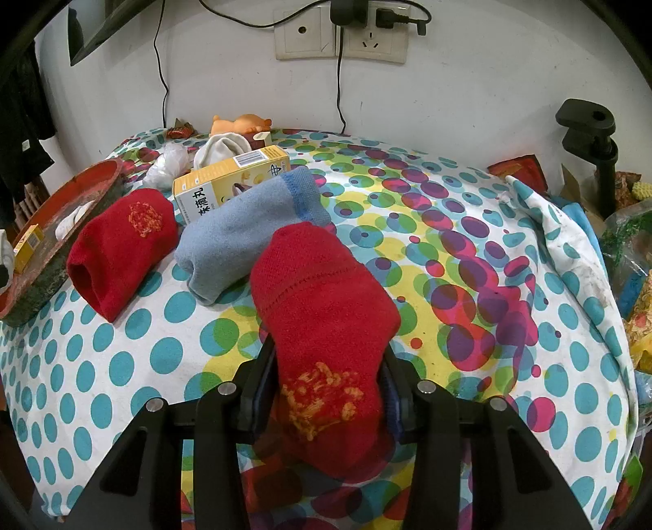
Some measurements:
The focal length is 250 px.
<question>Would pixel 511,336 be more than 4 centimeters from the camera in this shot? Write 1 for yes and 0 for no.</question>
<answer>1</answer>
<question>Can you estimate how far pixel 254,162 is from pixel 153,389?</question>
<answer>approximately 16.0 centimeters</answer>
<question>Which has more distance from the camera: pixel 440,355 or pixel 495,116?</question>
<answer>pixel 495,116</answer>
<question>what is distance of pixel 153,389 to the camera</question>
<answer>approximately 10.8 centimeters</answer>
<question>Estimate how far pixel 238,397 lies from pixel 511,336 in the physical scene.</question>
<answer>approximately 13.6 centimeters</answer>
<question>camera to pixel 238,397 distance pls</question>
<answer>approximately 7.3 centimeters</answer>
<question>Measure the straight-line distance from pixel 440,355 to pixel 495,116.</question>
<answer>approximately 28.9 centimeters</answer>
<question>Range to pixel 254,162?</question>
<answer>approximately 15.7 centimeters</answer>
